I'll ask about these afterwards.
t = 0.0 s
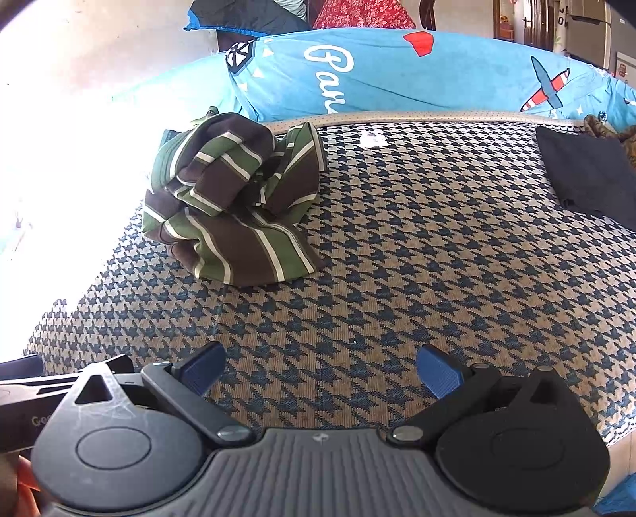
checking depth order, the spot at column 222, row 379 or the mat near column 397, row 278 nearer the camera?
spot at column 222, row 379
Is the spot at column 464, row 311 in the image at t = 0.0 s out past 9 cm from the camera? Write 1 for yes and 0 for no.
1
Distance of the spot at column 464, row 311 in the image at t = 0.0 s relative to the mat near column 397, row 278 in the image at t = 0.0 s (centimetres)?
6.5
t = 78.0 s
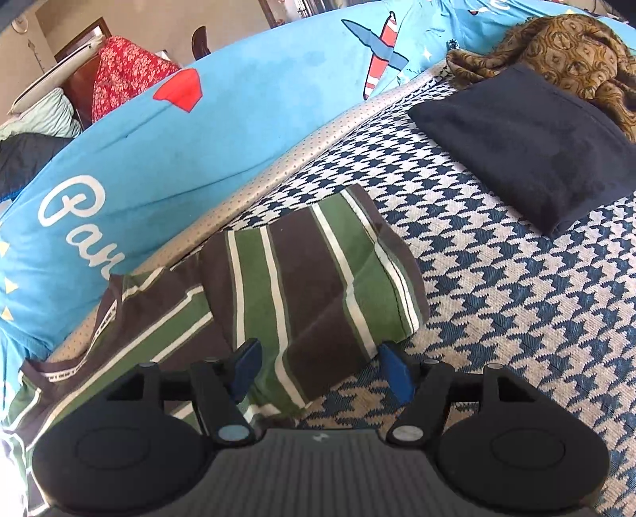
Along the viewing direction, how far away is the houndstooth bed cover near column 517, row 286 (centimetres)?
15.6
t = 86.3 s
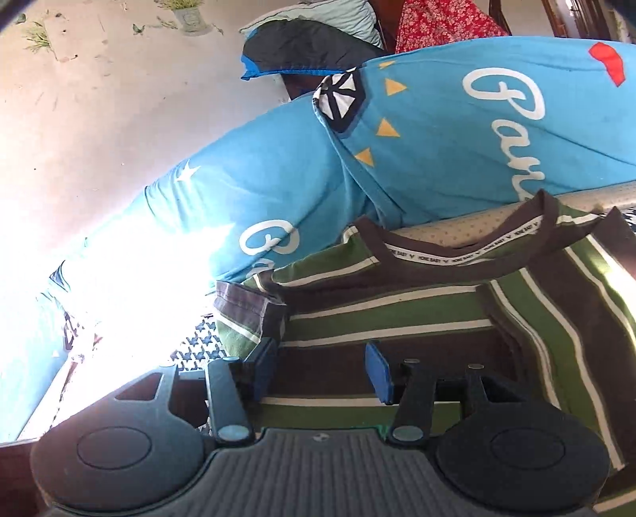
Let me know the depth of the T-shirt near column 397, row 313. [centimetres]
22.0
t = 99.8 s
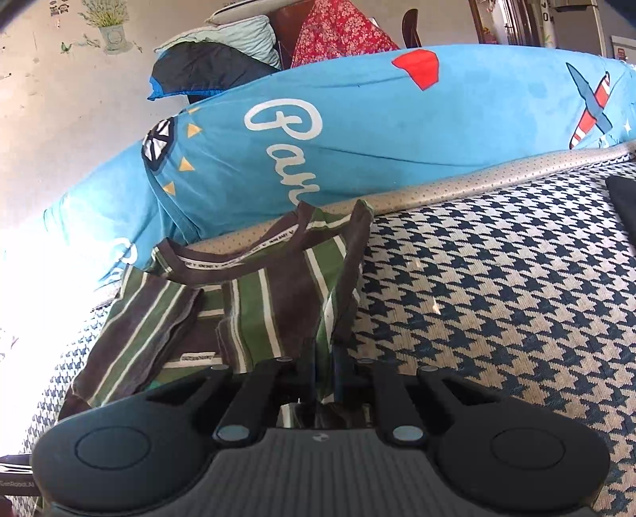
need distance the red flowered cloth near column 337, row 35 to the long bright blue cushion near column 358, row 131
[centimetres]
85.8
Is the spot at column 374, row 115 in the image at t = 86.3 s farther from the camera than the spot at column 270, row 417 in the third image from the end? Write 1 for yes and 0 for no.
1
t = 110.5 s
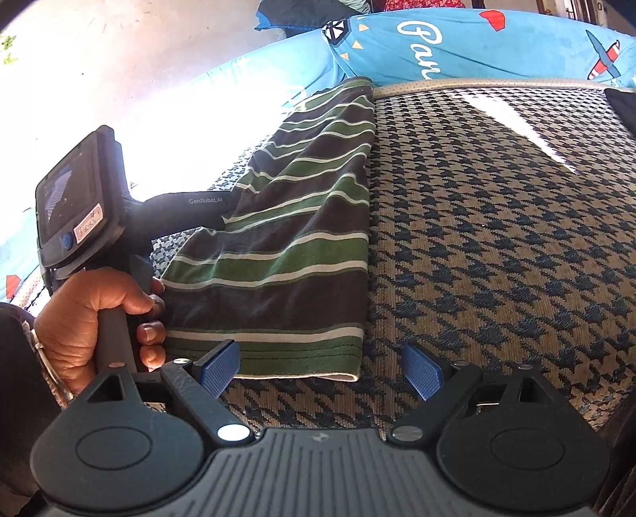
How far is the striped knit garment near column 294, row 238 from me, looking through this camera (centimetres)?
23.1
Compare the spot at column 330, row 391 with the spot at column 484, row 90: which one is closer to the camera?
spot at column 330, row 391
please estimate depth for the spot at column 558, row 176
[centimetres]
20.1
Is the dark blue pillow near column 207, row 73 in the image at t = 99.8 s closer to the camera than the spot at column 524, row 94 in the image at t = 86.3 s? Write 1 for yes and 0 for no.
0
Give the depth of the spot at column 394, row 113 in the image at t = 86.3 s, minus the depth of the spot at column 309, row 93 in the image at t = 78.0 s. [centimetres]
-9.0
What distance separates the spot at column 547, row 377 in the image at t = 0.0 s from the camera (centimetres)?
6.8
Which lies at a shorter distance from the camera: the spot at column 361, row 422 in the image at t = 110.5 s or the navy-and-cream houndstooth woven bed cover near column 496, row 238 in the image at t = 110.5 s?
spot at column 361, row 422 in the image at t = 110.5 s
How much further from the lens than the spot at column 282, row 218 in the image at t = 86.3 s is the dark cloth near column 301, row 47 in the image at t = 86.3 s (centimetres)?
51.8
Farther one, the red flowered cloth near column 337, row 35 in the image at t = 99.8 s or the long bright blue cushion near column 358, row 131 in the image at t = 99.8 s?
red flowered cloth
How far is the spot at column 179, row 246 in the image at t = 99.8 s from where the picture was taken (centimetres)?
34.0
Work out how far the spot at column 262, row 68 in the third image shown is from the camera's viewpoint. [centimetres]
86.5
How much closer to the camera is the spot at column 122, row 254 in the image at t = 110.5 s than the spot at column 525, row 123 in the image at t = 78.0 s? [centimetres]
3.4
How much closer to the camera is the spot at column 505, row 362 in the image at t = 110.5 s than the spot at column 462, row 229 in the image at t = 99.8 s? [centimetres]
12.1
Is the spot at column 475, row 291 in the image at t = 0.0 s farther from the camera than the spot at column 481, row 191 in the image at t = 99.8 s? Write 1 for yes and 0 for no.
0
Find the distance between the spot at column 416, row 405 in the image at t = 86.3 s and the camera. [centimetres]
6.6
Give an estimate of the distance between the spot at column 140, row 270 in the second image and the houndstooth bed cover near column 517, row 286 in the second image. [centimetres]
33.0
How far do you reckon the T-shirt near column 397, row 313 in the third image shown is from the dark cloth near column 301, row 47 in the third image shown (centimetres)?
105.7
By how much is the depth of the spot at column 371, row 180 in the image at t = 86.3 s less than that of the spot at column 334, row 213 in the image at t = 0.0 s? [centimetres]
4.9
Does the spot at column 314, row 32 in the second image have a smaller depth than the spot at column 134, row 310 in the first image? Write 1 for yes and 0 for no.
0
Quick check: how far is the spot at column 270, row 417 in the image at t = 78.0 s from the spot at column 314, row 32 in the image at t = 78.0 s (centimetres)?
44.6
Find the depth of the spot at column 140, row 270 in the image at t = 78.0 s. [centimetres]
27.0
